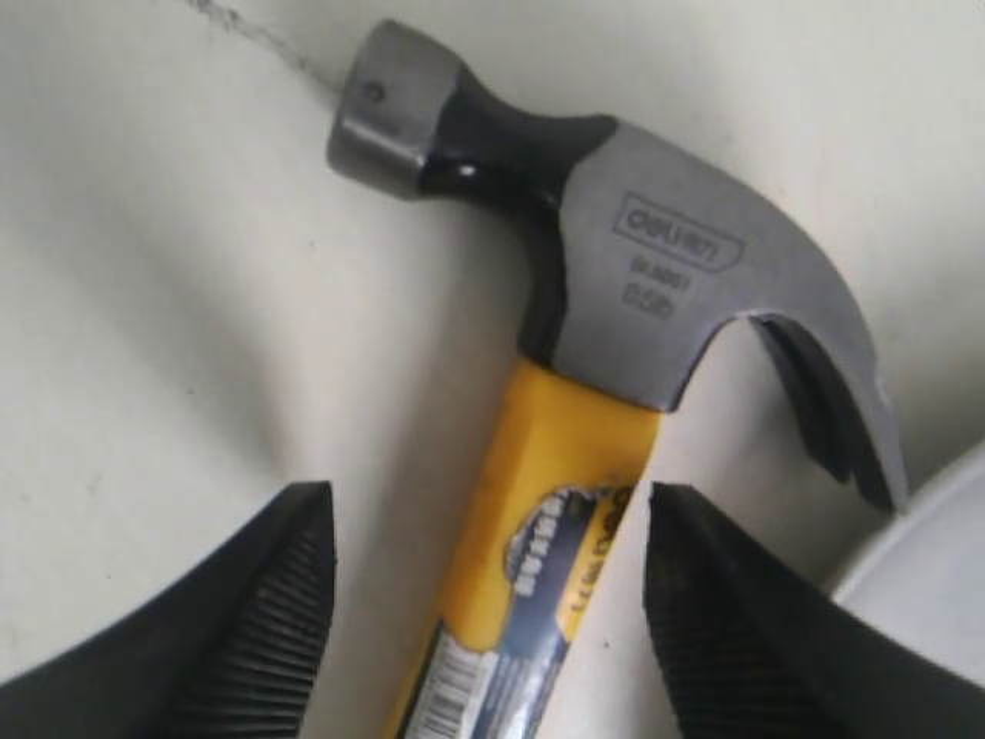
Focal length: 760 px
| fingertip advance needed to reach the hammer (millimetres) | 8 |
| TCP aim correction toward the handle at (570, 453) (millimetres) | 11 right; 13 up |
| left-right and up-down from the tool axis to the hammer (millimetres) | 23 right; 44 up |
